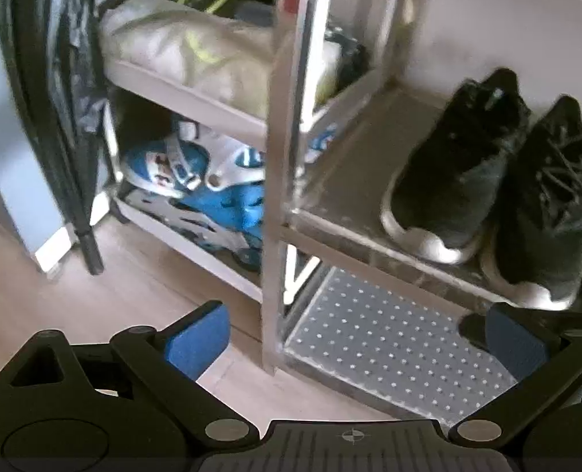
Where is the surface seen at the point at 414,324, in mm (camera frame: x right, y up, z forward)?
(180, -132, 604)

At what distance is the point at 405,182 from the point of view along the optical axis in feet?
1.124

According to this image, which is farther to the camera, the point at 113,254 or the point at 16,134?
the point at 113,254

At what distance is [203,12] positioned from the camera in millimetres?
445

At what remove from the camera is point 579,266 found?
0.984 ft

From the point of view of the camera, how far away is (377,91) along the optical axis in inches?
20.11

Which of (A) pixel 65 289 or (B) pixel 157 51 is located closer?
(B) pixel 157 51

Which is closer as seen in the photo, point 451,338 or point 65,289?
point 451,338

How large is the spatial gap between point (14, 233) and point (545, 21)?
823mm

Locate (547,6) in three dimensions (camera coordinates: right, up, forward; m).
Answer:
(0.288, 0.268, 0.374)

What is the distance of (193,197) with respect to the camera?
1.945 feet

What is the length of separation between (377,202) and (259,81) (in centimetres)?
15.9

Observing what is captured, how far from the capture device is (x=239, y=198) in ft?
1.855

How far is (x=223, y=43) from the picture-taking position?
40.3cm

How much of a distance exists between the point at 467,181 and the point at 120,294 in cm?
57.4

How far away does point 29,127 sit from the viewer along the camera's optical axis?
0.473 m

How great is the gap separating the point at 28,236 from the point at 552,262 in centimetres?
70.3

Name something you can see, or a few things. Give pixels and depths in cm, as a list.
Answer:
- metal shelf [343,187]: 39.9 cm
